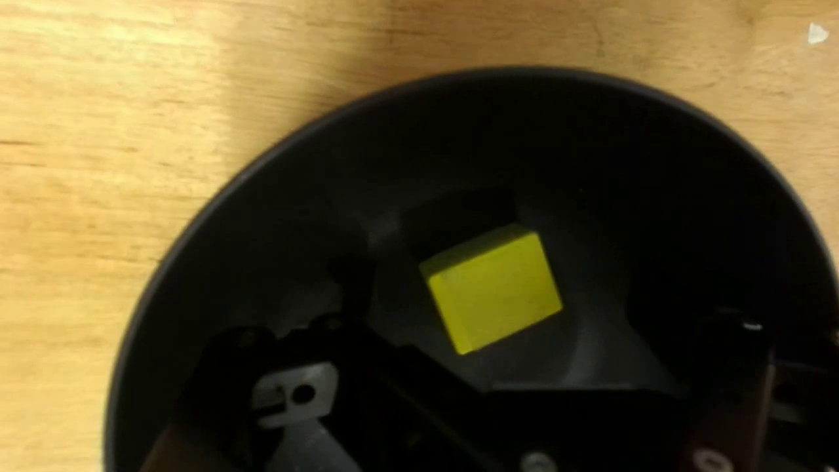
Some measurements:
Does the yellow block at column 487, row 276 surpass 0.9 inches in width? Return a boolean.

true

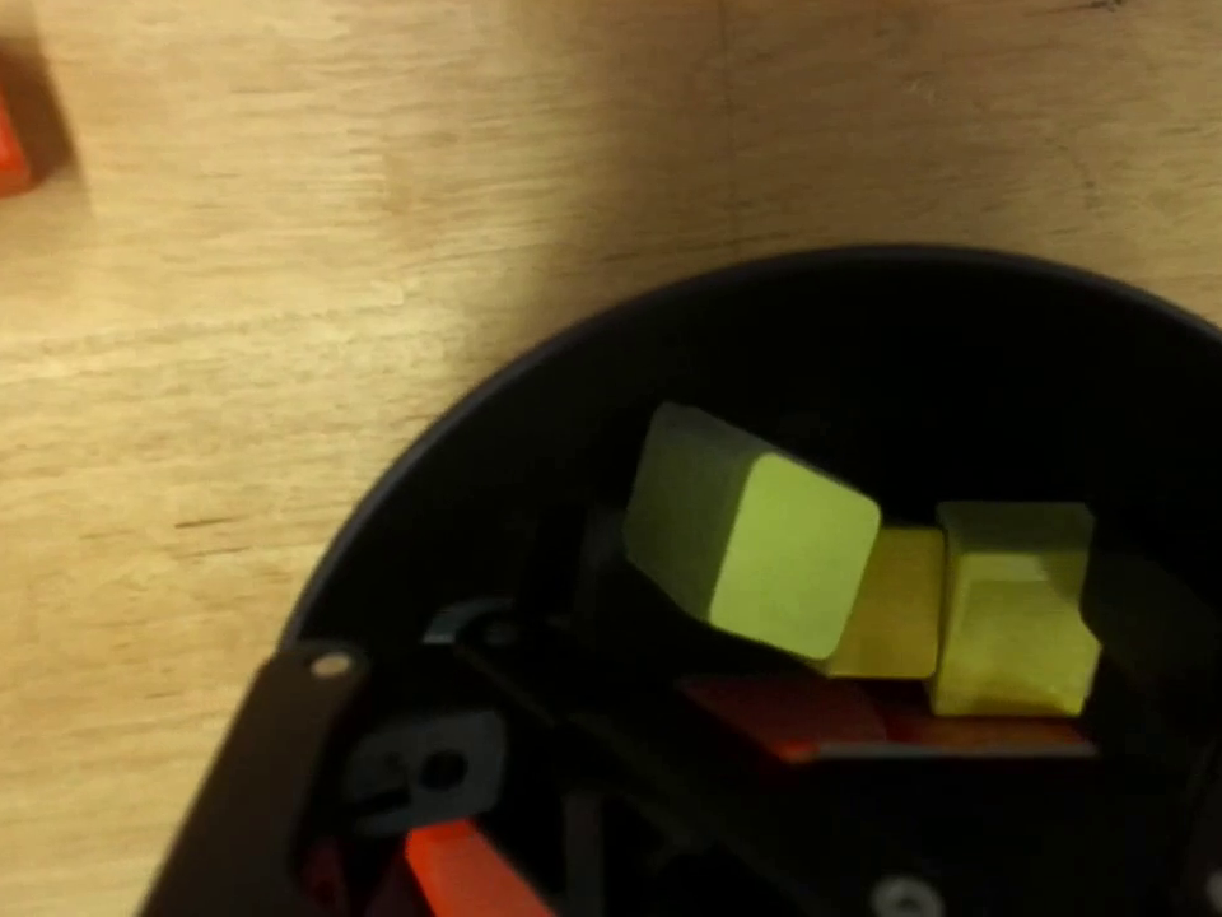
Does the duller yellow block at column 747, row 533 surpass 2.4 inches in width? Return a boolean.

false

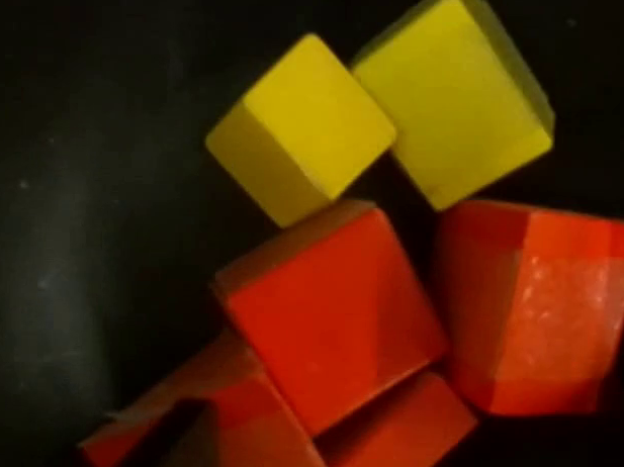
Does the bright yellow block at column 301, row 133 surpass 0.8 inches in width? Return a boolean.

true

